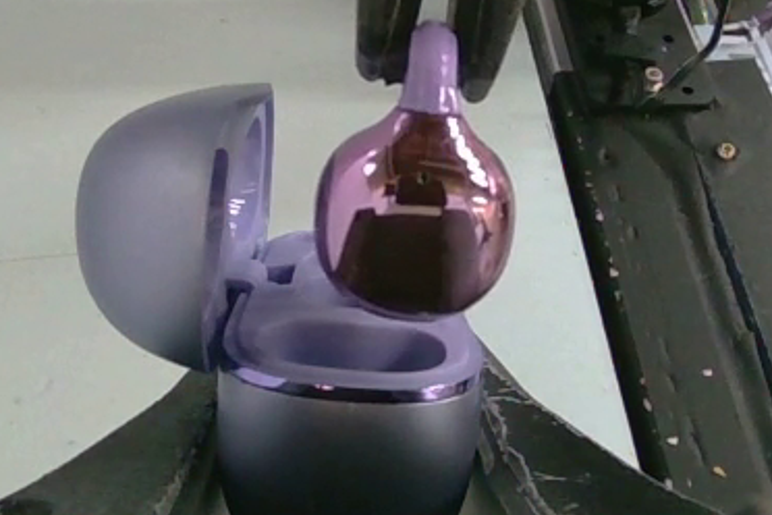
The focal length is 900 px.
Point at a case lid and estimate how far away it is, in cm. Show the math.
Location: (179, 167)
Edge pixels: (158, 354), (182, 94)
Apparent size = √((182 - 158)² + (354 - 94)²) = 261 px
True size ≈ 2.9 cm
Depth = focal length · true size / apparent size = 900 · 2.9 / 261 = 10.0 cm
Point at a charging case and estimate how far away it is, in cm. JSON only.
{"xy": [349, 385], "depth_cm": 8.5}
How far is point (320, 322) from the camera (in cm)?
9.0
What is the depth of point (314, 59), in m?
0.492
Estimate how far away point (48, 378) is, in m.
0.374
